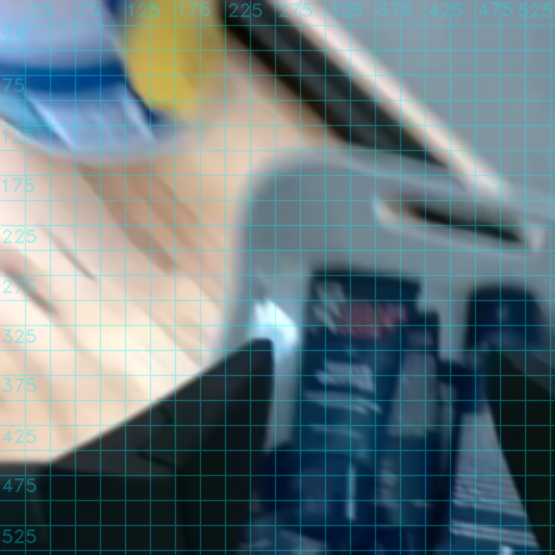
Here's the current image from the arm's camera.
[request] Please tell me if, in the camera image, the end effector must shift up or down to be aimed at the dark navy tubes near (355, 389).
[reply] Shift down.
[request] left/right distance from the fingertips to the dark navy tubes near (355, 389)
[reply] That's 0.003 meters to the left.
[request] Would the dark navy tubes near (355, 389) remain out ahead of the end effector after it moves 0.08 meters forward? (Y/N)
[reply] N
